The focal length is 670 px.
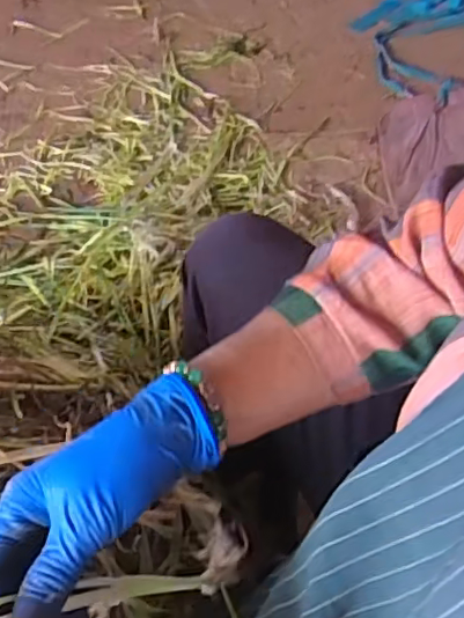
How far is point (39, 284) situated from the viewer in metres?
0.98

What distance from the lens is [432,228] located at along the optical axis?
384mm

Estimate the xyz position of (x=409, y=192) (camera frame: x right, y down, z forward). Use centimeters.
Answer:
(29.0, -19.0, 115.1)

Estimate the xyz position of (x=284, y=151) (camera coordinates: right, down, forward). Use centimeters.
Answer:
(8.9, -27.6, 121.0)

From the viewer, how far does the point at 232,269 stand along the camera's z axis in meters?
0.59

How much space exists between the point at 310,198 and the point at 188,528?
2.410 feet

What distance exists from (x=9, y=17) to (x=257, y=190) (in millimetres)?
705

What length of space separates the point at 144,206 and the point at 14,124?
0.35 meters

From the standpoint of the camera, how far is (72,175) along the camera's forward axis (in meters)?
1.17

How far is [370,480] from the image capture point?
12.65 inches

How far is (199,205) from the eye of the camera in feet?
3.64

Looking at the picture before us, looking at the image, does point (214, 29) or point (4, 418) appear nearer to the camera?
point (4, 418)

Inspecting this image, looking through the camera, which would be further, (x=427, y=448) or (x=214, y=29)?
(x=214, y=29)

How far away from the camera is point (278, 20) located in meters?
1.46

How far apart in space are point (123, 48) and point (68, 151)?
311 millimetres

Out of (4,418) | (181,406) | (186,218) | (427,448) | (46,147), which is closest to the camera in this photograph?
(427,448)

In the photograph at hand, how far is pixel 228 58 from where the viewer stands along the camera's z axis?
1.39 metres

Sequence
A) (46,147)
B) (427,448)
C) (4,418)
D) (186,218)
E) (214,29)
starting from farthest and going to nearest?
(214,29) > (46,147) > (186,218) > (4,418) > (427,448)

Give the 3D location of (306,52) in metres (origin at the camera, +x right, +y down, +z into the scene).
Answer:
(0.145, -0.511, 1.396)

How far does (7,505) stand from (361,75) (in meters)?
1.23

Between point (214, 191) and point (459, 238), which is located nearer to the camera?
point (459, 238)

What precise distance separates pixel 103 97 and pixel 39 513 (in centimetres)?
112.5

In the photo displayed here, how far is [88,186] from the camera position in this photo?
1155 millimetres
